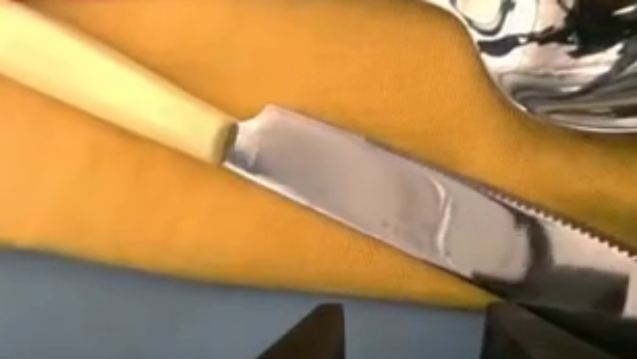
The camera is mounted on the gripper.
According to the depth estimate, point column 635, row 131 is 4 inches from the camera.
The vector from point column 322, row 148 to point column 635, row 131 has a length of 2 inches.
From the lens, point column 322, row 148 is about 5 inches away.
